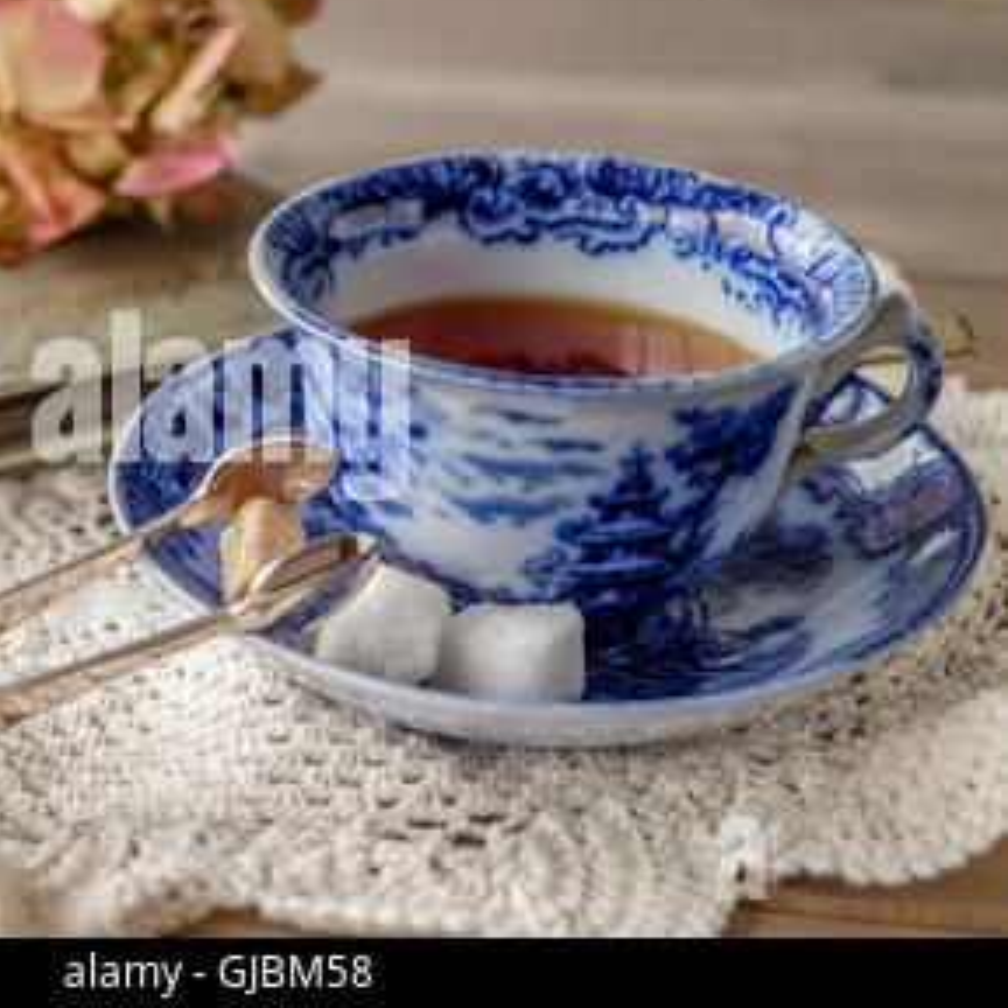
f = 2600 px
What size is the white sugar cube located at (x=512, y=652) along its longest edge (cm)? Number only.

2.2

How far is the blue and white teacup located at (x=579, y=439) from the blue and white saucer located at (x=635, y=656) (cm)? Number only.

4.7

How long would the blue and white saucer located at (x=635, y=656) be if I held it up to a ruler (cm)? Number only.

13.4

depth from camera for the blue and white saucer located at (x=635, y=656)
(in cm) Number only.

43.0

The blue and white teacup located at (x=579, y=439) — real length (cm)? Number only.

10.4

